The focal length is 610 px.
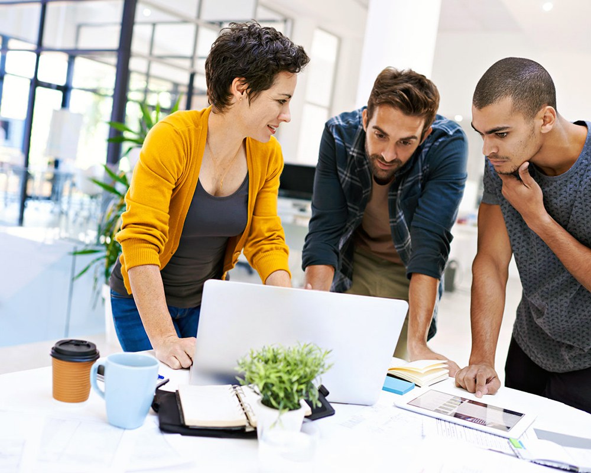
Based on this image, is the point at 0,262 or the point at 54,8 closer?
the point at 0,262

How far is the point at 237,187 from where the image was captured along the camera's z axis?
5.55ft

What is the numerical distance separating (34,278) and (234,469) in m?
3.13

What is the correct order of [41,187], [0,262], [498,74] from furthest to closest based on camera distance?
1. [41,187]
2. [0,262]
3. [498,74]

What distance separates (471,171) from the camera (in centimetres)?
1030

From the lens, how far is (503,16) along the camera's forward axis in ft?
29.6

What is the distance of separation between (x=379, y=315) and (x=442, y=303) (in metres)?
6.22

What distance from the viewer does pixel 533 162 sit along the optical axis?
1693mm

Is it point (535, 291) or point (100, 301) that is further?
point (100, 301)

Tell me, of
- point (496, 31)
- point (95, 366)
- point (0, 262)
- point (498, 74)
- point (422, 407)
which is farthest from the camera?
point (496, 31)

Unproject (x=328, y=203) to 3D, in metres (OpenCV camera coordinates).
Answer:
(0.12, -0.12, 2.14)

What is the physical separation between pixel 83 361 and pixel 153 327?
35cm

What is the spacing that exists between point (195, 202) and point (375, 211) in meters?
0.83

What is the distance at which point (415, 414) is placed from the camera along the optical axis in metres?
1.25

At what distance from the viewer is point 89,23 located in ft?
24.5

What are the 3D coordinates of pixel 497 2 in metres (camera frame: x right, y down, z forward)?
(2.81, -3.25, 8.41)

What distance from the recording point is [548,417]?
1354 mm

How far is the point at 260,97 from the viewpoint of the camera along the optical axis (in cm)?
155

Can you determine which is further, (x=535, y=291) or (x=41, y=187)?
(x=41, y=187)

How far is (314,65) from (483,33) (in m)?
2.82

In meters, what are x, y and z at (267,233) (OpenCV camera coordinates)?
(-0.08, -0.01, 1.76)

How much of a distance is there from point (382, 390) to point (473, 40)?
9.83 m

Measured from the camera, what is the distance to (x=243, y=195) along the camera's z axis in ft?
5.55
